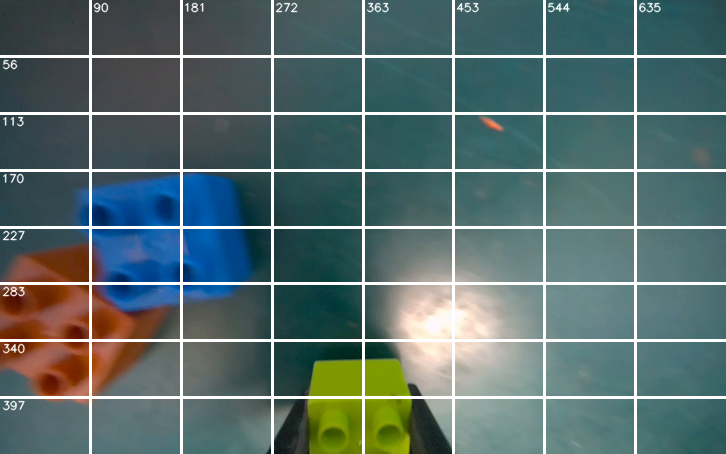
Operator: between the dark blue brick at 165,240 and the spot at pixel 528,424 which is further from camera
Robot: spot at pixel 528,424
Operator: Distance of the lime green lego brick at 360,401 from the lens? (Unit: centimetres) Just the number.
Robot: 7.3
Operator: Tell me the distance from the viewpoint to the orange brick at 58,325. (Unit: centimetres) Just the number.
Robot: 6.8
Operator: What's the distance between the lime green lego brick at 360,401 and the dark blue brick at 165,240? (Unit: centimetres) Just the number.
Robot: 6.8
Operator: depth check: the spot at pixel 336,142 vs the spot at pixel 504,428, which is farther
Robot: spot at pixel 504,428
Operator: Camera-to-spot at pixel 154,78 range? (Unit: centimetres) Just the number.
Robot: 7.7
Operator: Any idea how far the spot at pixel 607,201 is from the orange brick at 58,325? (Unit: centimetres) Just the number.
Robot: 17.6
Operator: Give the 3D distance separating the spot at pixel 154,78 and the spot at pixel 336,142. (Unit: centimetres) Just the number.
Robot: 5.7
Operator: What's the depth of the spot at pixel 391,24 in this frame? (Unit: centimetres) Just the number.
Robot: 7.7
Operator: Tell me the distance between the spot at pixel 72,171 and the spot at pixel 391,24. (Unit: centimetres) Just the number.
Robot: 10.9
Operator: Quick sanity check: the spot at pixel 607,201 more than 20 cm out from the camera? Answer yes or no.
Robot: no
